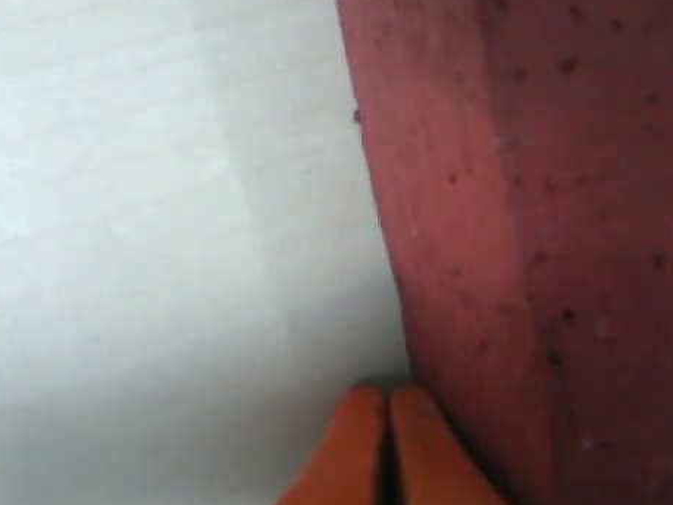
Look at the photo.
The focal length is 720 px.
- Compare the point at (253, 294) with the point at (625, 322): which one is closer to the camera?
- The point at (625, 322) is in front.
- Which is nearest the camera out of the point at (616, 72) and the point at (279, 122)?
- The point at (616, 72) is nearer the lens.
- How far apart, point to point, are the point at (253, 294) and the point at (284, 275) (millimetres)?
- approx 5 mm
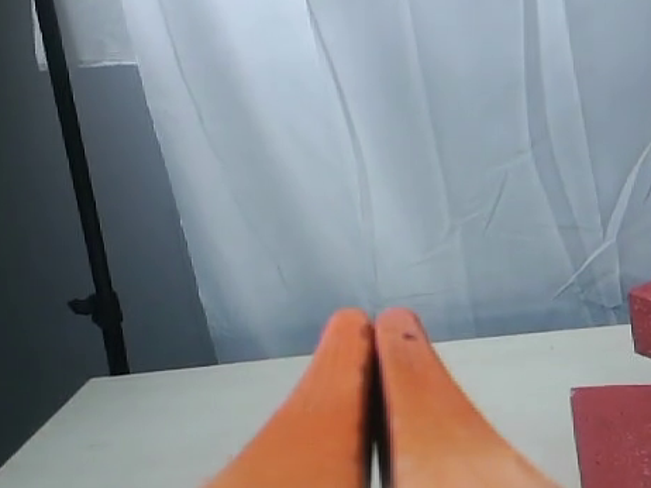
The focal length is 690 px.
- Compare the point at (127, 253) with the point at (577, 426): which one is closer to the camera?
- The point at (577, 426) is in front.
- Which is nearest the camera out of the point at (97, 481) and the point at (343, 169)?
- The point at (97, 481) is nearer the lens.
- How far apart, point to point, are the point at (185, 428) and the point at (174, 255) (millimetres)?
- approx 228 mm
